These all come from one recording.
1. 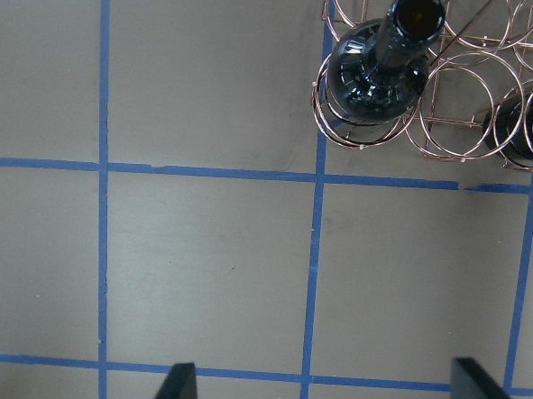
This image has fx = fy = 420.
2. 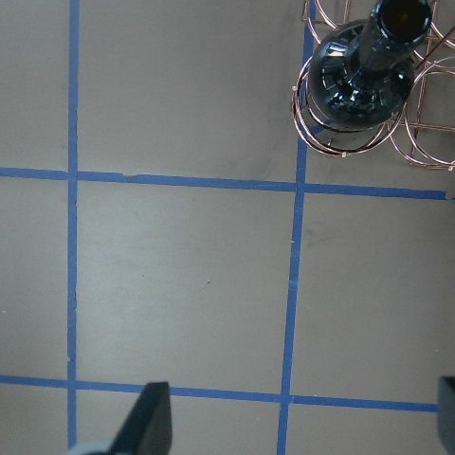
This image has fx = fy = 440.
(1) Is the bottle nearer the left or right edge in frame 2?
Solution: Right.
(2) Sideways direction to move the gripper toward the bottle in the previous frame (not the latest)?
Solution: Right.
